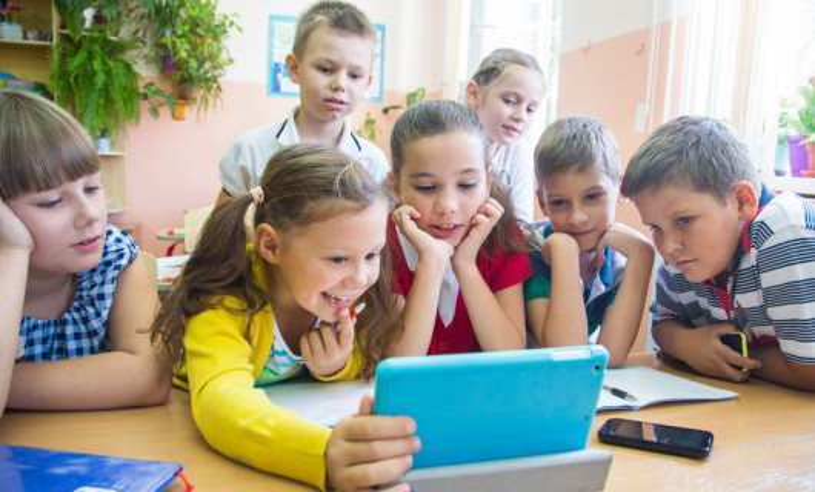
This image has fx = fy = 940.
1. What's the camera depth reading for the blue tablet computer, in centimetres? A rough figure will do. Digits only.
78
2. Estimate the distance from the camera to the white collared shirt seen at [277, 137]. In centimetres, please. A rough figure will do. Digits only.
170
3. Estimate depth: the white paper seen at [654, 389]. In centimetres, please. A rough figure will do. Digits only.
110
